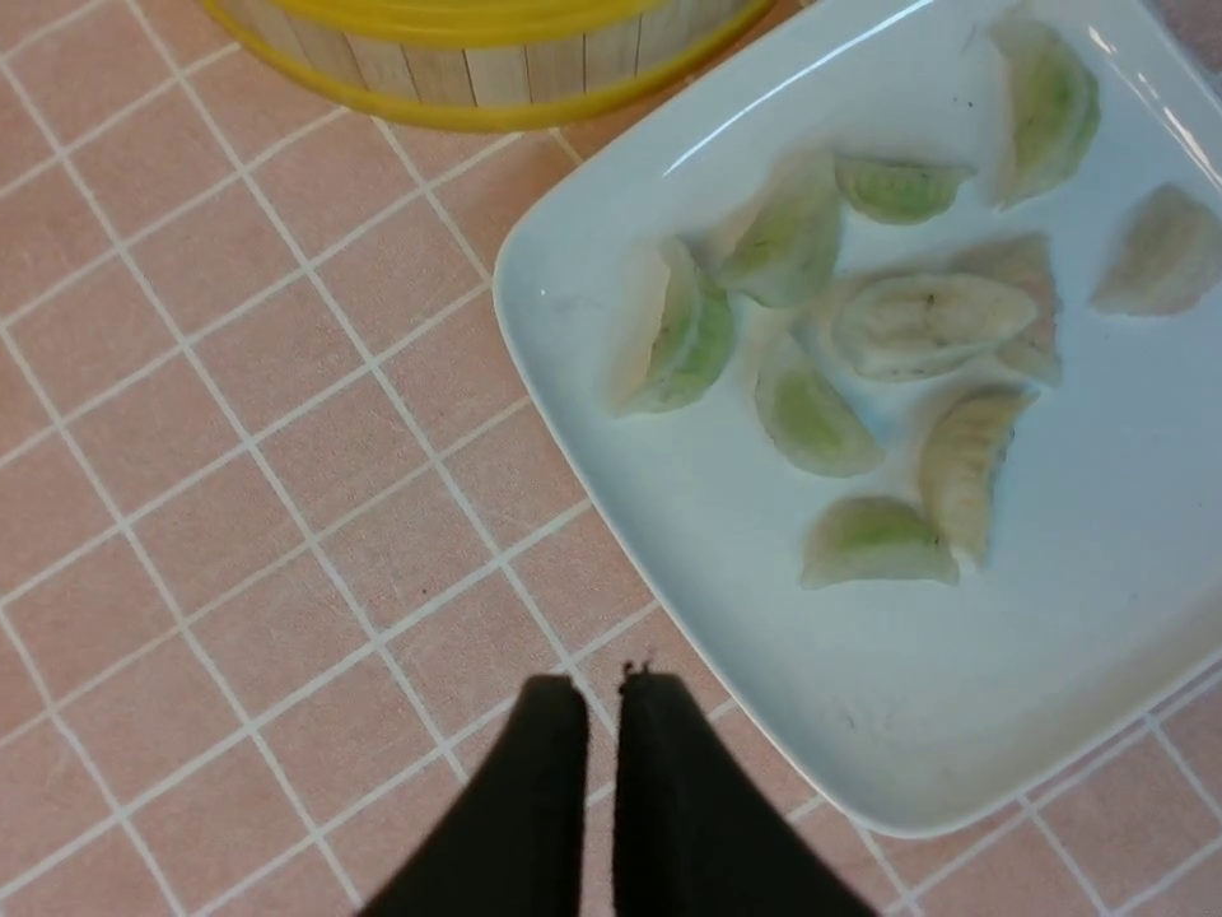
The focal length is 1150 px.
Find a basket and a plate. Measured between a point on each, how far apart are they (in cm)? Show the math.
Basket: pixel (460, 65), depth ≈ 34.0 cm
Plate: pixel (1189, 498), depth ≈ 36.6 cm
Offset in the image plane ≈ 26.2 cm
Depth offset = 36.6 - 34.0 = 2.6 cm
Straight-line distance = sqrt(offset in the image plane^2 + depth offset^2) = sqrt(26.2^2 + 2.6^2) = 26.3 cm
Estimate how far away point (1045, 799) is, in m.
0.359
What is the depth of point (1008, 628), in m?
0.360
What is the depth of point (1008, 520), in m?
0.365
